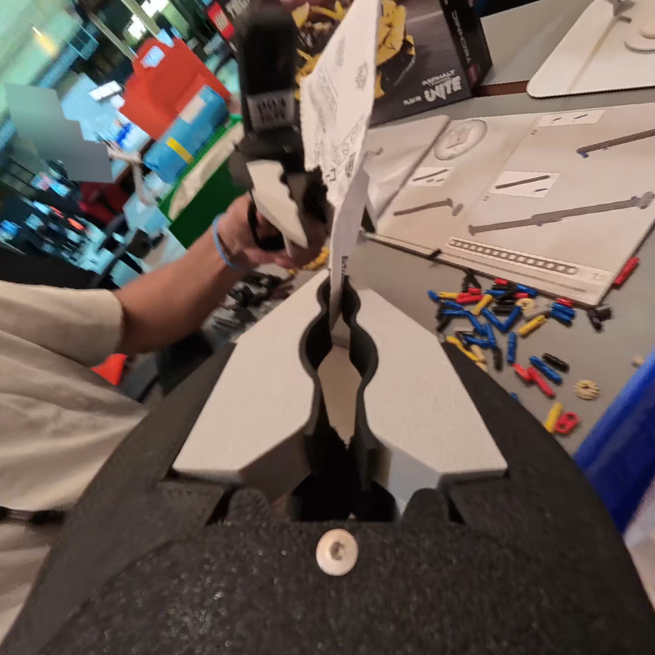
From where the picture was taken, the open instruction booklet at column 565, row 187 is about 11 inches away.
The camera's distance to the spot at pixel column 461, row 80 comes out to 17 inches.
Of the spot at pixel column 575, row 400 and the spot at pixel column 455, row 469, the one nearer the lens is the spot at pixel column 455, row 469.
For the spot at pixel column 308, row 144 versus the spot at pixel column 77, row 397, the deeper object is the spot at pixel column 77, row 397.
